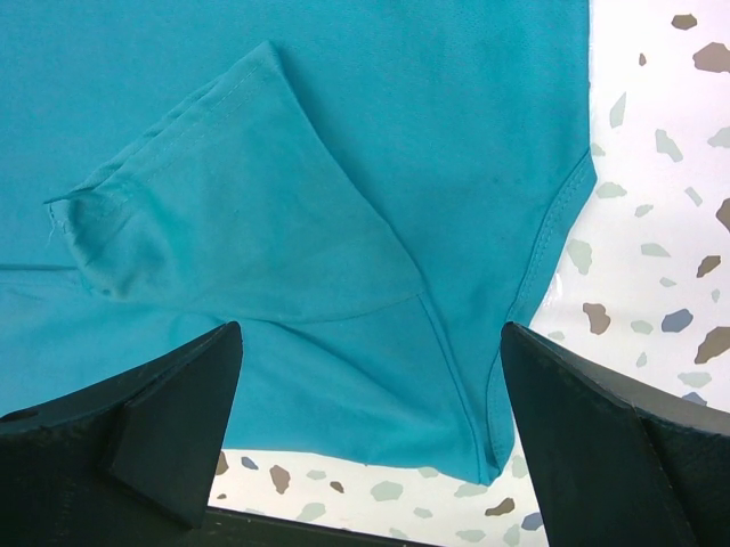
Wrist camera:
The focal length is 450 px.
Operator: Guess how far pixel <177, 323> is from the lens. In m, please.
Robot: 0.246 m
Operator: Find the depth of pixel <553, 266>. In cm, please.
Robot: 22.4 cm
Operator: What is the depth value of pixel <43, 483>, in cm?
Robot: 6.1 cm
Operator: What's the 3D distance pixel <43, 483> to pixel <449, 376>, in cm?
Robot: 20.5 cm
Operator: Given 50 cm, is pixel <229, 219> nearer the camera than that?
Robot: yes
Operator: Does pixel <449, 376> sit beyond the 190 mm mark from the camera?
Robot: yes
